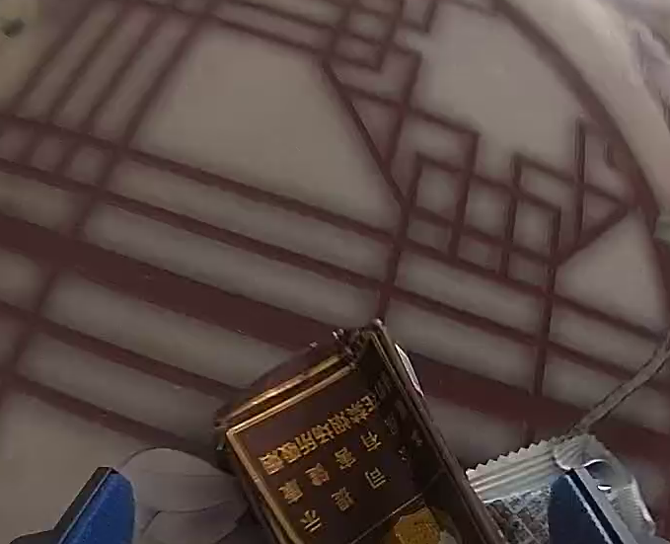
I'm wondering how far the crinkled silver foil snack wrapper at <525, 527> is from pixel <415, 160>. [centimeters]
Just about 11.4 cm.
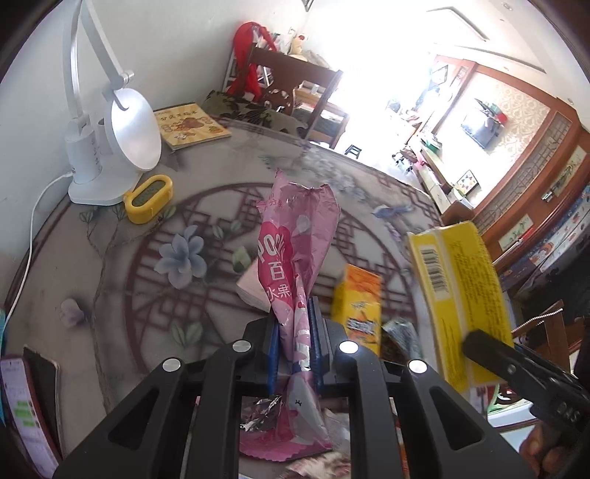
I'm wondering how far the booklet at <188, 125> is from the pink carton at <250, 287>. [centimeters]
Just about 43.6 cm.
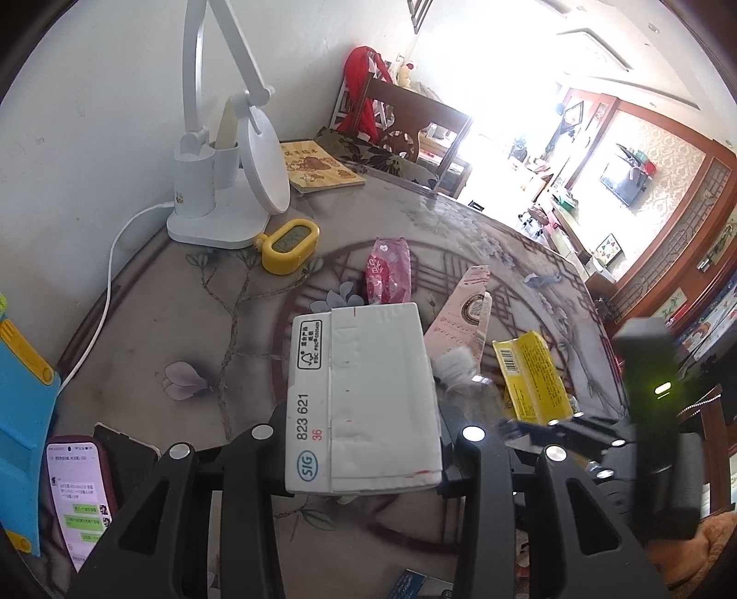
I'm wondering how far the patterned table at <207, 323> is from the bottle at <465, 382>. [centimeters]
Just about 24.5 cm.
